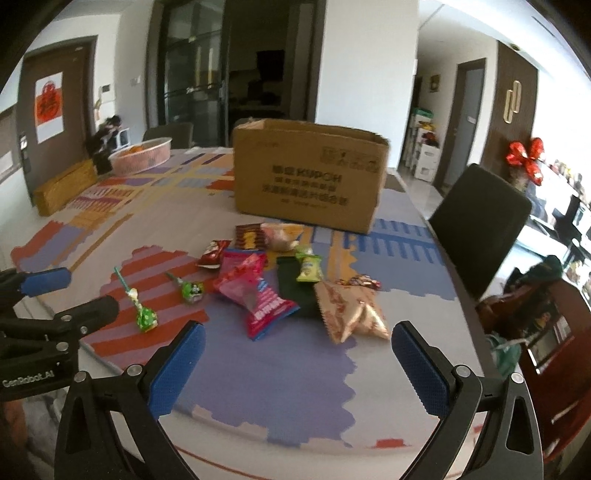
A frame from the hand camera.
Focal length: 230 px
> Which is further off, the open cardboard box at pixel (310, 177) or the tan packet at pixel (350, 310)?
The open cardboard box.
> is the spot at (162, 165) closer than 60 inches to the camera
Yes.
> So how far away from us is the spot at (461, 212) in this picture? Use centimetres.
Roughly 65.1 centimetres.
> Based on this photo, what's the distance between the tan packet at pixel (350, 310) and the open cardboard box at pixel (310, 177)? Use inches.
Roughly 8.0 inches.
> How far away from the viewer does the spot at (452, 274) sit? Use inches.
Roughly 11.7 inches.
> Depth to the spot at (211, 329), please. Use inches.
Roughly 8.2 inches.
